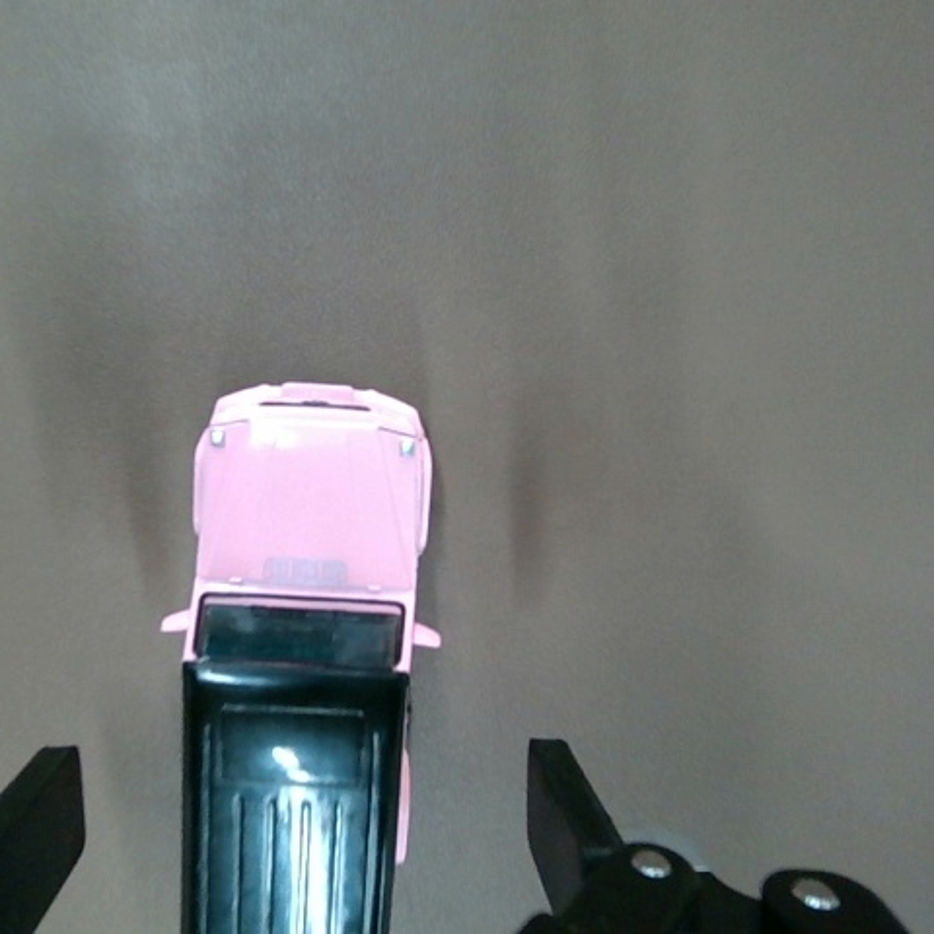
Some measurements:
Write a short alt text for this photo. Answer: Pink toy jeep with a black roof between gripper fingers
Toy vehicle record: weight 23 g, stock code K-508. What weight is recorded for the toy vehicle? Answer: The toy vehicle's recorded weight is 23 g.
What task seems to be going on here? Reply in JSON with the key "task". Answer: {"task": "picking up or placing a toy jeep"}
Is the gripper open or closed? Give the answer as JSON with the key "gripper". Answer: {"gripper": "open"}
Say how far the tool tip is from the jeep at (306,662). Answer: about 1.8 in
